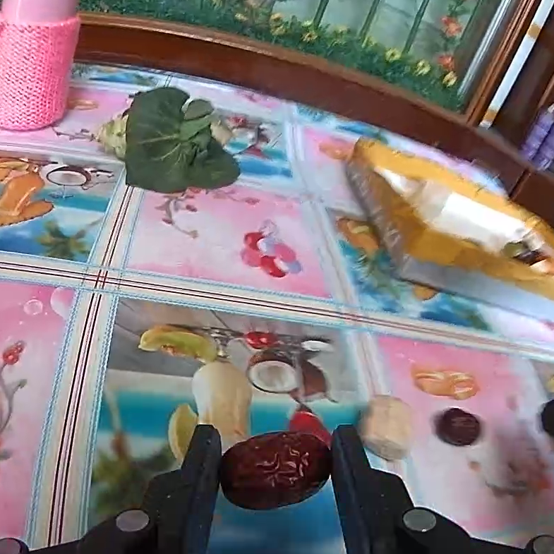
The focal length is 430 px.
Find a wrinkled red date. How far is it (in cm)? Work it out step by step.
Location: (276, 470)
Endpoints: (275, 432), (275, 507)
Span in the image = 507 − 432 = 75 px
Real span ≈ 2.3 cm
Distance from the camera = focal length × real span / span in the image = 430 × 2.3 / 75 = 13.2 cm
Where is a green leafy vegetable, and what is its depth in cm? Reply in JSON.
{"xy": [176, 145], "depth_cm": 29.7}
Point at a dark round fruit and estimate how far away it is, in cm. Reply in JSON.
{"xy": [459, 426], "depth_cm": 21.0}
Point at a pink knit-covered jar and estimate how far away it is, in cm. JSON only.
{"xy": [35, 46], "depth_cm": 25.4}
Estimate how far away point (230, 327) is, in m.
0.23
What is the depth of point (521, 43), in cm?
113.3
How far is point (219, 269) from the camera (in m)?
0.26
